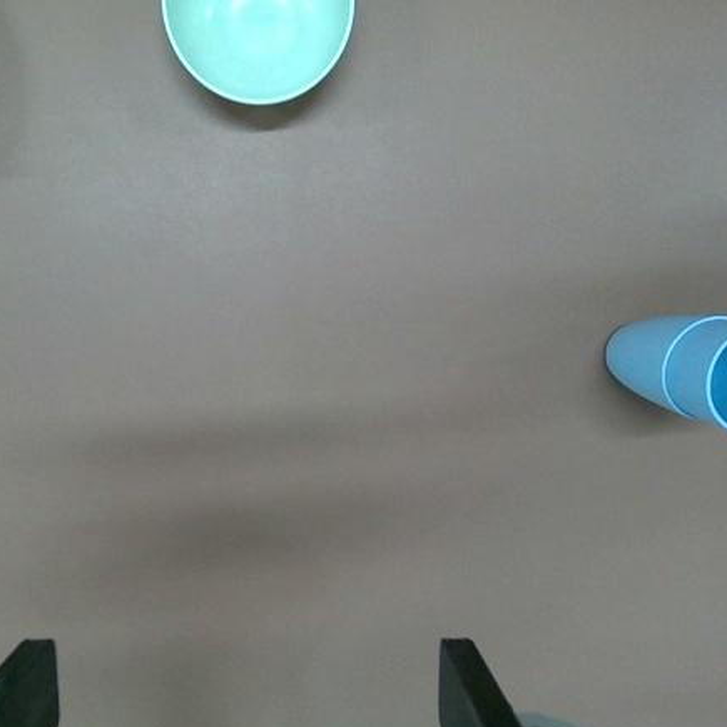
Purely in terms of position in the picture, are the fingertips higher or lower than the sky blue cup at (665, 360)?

lower

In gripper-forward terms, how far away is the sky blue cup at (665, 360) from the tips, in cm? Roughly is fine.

about 32 centimeters

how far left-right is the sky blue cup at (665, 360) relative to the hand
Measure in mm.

right 287 millimeters

